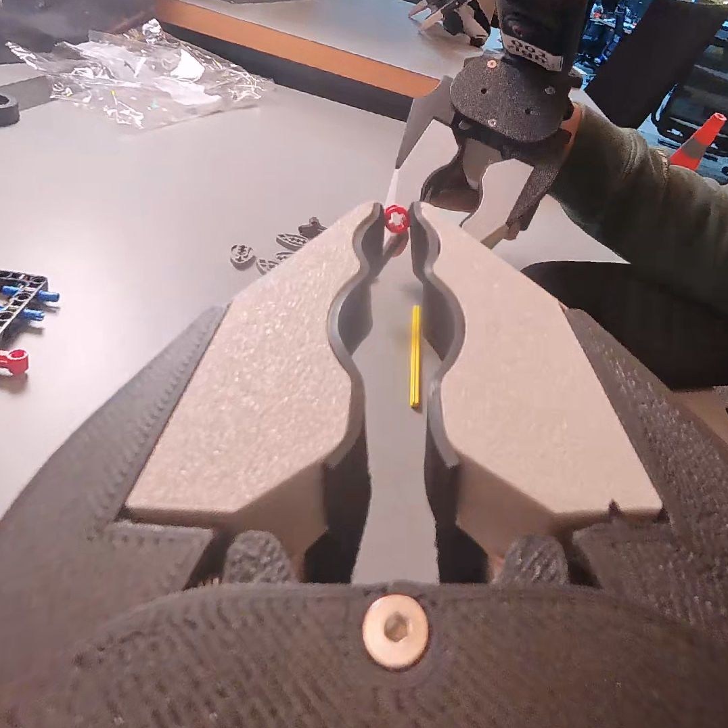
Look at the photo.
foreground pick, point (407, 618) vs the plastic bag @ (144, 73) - Point (407, 618).
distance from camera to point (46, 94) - 478 millimetres.
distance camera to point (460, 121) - 312 millimetres.
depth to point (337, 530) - 226 millimetres.
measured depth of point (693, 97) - 2967 millimetres.
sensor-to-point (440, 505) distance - 84 millimetres.
